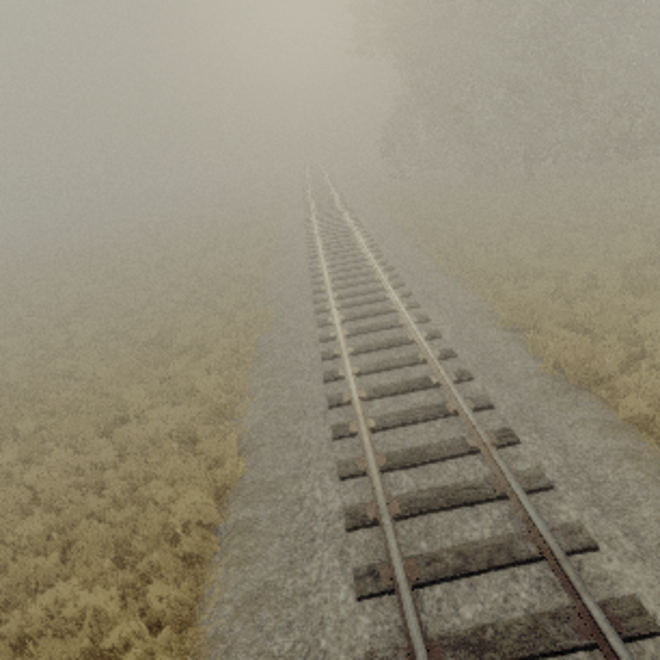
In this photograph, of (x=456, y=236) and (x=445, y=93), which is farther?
(x=445, y=93)

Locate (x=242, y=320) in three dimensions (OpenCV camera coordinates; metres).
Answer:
(-2.53, -0.28, 20.30)

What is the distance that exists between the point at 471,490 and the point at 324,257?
16788 mm

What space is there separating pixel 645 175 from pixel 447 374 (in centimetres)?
2372

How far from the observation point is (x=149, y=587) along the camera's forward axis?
819 cm

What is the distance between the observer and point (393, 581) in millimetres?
6944

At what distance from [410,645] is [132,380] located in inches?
454

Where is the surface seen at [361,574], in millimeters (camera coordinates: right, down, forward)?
(333, 2548, 7168)

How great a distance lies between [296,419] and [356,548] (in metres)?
4.28

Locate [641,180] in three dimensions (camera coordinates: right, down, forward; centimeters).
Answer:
(1279, -613, 2791)

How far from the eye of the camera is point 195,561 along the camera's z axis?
911cm

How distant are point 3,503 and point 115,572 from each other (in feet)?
11.6

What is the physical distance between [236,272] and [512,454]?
1806cm

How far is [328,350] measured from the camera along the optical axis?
564 inches

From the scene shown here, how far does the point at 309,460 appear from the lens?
33.1 feet

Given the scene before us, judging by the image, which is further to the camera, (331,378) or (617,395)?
(331,378)

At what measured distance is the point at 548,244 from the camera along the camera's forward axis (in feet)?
72.8

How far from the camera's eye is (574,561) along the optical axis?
6801 millimetres

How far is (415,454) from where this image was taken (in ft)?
30.9

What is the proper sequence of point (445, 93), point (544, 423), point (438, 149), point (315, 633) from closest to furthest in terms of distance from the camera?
point (315, 633), point (544, 423), point (445, 93), point (438, 149)

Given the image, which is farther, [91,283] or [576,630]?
[91,283]

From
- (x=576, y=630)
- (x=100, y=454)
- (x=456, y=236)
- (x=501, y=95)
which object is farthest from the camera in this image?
(x=501, y=95)

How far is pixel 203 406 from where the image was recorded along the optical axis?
13.5m
